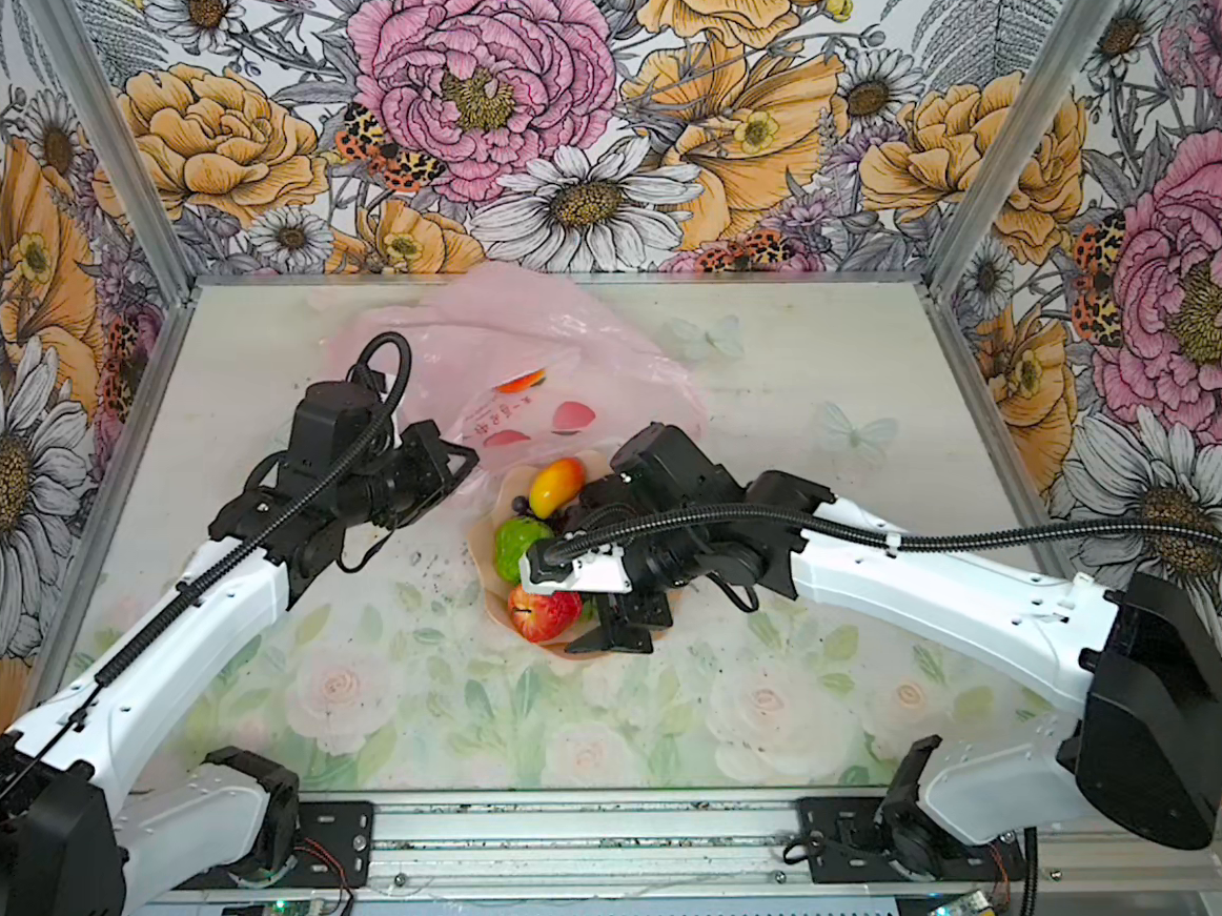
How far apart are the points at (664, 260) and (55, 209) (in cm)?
84.8
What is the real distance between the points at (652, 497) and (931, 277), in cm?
87.2
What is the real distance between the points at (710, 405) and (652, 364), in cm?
18.3
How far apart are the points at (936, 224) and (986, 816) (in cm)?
88.1
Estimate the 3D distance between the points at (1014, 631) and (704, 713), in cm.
44.2
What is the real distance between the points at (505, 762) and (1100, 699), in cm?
55.7
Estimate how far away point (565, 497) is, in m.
0.921
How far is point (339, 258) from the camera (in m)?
1.271
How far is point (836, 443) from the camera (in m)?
1.058
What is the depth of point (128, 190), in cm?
111.8
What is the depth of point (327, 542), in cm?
60.7
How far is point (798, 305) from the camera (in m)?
1.222
